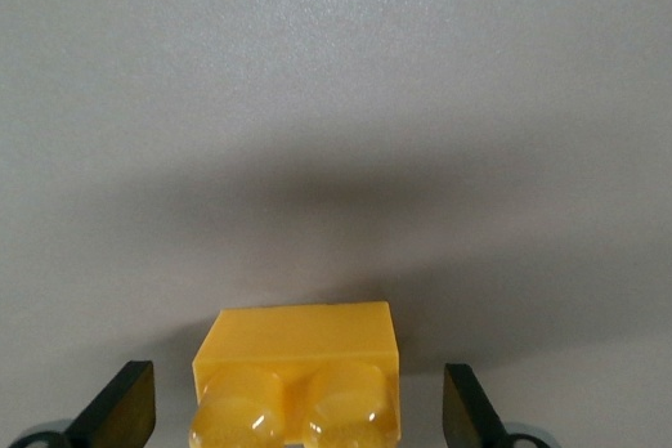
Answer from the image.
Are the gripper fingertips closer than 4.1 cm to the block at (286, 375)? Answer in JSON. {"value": true}
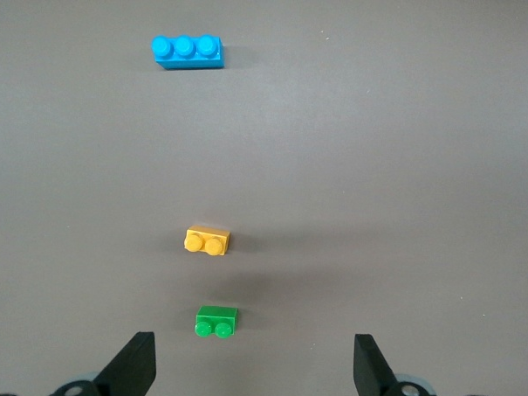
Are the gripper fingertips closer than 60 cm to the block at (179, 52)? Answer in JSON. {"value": true}
